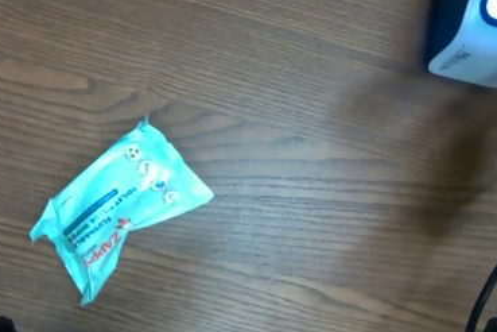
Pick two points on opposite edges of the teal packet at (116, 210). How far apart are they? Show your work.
Actual span ≈ 11.8 cm
Edge pixels: (61, 258), (180, 156)
Span in pixels = √((180 − 61)² + (258 − 156)²) = 157 px
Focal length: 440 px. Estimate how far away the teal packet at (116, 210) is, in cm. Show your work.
Distance from the camera = focal length × actual span ÷ span in pixels = 440 × 11.8 ÷ 157 = 33.1 cm
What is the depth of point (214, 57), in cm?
37.5
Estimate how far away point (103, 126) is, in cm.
35.4
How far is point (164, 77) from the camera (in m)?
0.366
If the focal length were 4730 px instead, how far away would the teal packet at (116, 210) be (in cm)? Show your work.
Distance from the camera = focal length × actual span ÷ span in pixels = 4730 × 11.8 ÷ 157 = 355.5 cm
